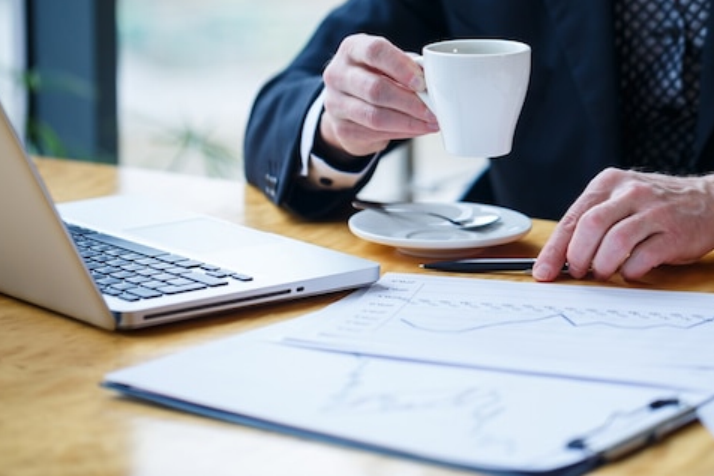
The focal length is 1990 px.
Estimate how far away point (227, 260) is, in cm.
137.0
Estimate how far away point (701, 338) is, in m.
1.24
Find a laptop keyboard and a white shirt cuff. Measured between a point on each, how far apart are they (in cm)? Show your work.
Laptop keyboard: pixel (143, 268), depth ≈ 134.8 cm
White shirt cuff: pixel (320, 165), depth ≈ 160.2 cm
Gap in the image plane ≈ 12.4 cm
Depth gap = 160.2 - 134.8 = 25.4 cm
Total distance = √(gap in the image plane² + depth gap²) = √(12.4² + 25.4²) = 28.3 cm
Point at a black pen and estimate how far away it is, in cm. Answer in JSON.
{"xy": [483, 265], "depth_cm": 141.2}
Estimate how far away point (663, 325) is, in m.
1.27
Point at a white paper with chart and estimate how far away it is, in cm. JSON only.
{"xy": [552, 328], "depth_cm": 126.1}
